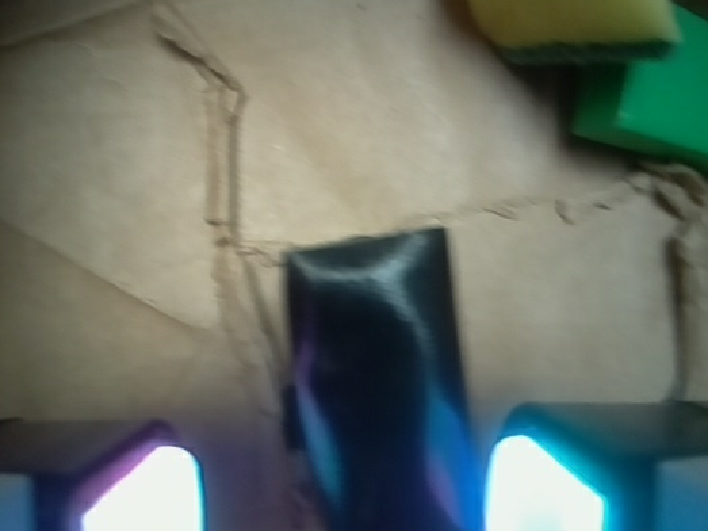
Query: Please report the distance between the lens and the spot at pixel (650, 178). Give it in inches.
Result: About 4.3 in
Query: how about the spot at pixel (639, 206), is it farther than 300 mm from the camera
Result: No
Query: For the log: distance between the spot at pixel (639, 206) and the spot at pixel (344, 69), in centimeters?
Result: About 7.8 cm
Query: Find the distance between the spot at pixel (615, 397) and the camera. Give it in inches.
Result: About 4.3 in
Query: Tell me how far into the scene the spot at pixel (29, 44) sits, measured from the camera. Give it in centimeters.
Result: About 9.1 cm
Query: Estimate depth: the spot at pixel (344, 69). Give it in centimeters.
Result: About 10.1 cm
